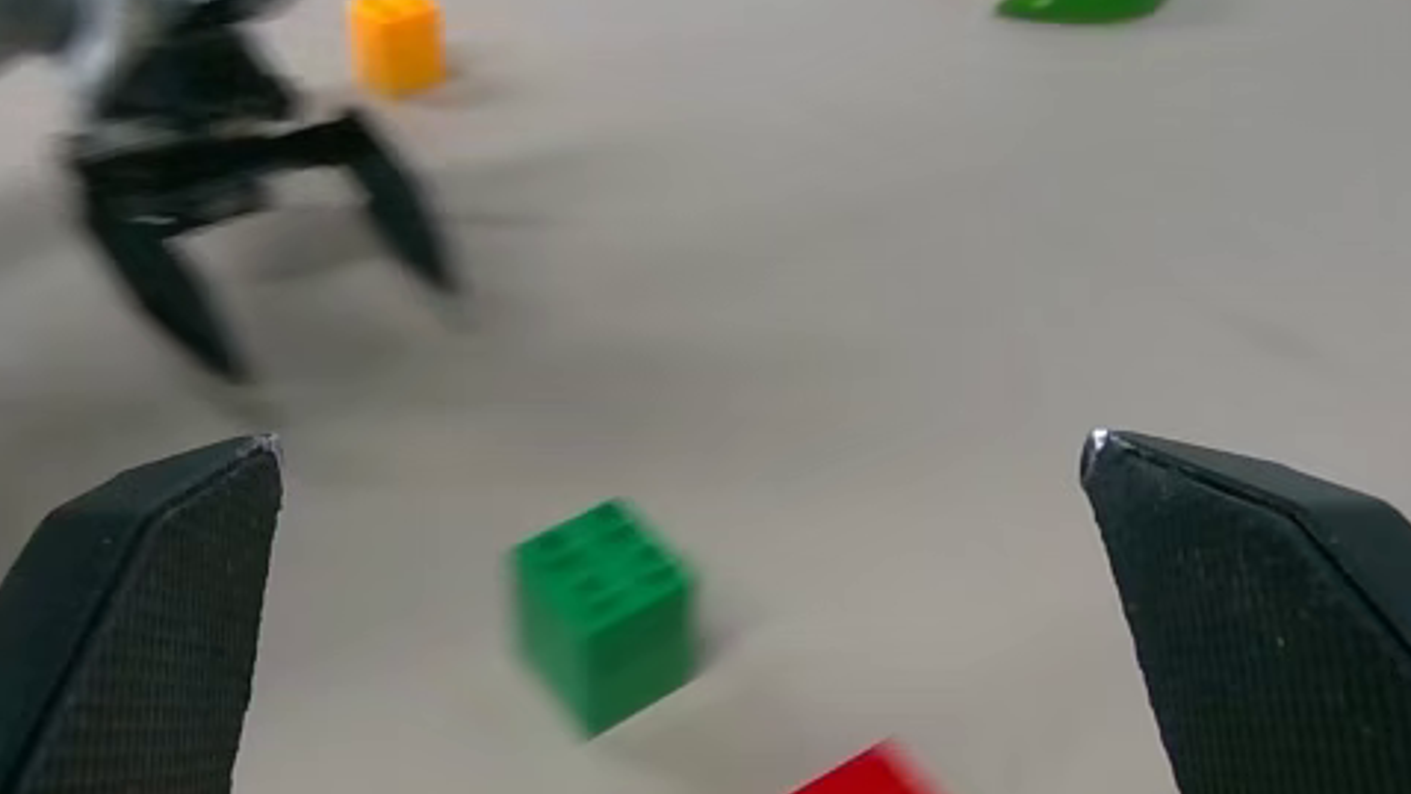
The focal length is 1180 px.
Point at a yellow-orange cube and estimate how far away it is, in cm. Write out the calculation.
Location: (397, 33)
Edge pixels: (346, 39), (444, 39)
Apparent span = 444 - 346 = 98 px
Real span ~ 4.3 cm
Depth = focal length * real span / apparent span = 1180 * 4.3 / 98 = 51.8 cm
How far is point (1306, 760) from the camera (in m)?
0.07
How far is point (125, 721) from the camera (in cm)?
6.8
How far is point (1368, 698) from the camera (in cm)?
6.7
